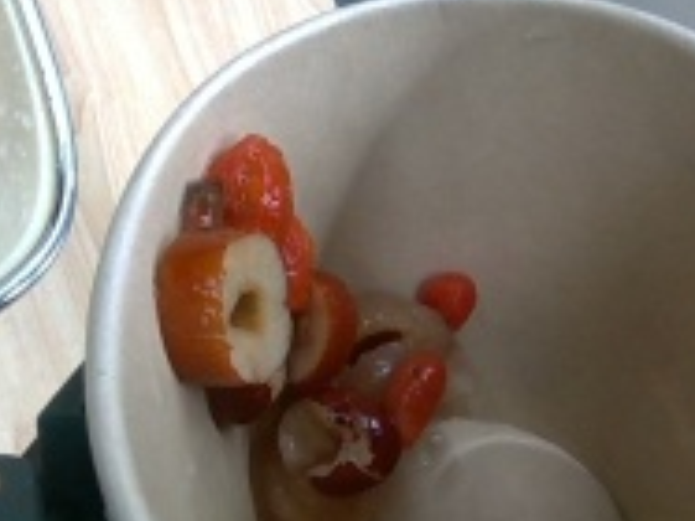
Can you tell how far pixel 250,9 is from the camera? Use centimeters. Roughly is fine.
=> 43 cm
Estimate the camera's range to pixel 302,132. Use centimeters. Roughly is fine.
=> 10 cm
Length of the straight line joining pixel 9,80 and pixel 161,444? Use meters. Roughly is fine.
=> 0.14 m
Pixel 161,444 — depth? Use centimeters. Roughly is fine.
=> 7 cm
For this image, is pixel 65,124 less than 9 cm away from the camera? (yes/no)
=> no
